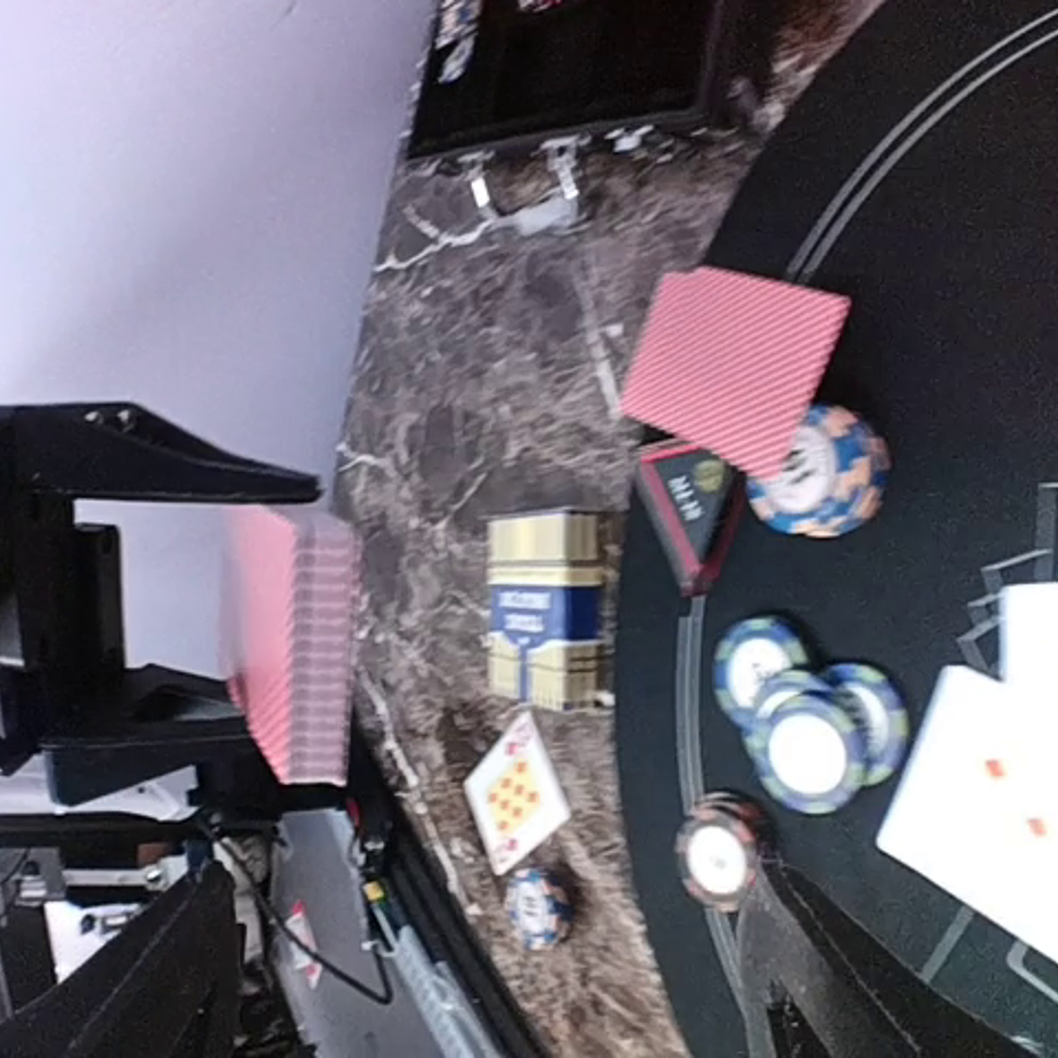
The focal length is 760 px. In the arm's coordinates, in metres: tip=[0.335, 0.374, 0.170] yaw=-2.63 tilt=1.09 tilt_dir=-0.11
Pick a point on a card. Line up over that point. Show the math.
Card: at (1010, 814)
Going straight down, the gripper lands at: (971, 740)
Gap right in the picture ≈ 0.014 m
Gap up in the picture ≈ -0.019 m
Picture right, in the arm's axes = (cos(yaw), sin(yaw)) = (cos(-2.63), sin(-2.63)) = (-0.872, -0.490)
Picture up, in the arm's axes = (-sin(yaw), cos(yaw)) = (0.490, -0.872)
Move = gap right × picture right + gap up × picture up = 0.014 × (-0.872, -0.490) + (-0.019) × (0.490, -0.872) = (-0.022, 0.010) m
Target = tip + move = (0.335, 0.374) + (-0.022, 0.010) = (0.313, 0.384) m
Distance to move = √((-0.022)² + 0.010²) = 0.024 m
Lined up before moving (within 0.02 m)? 0.024 ≥ 0.02, so no
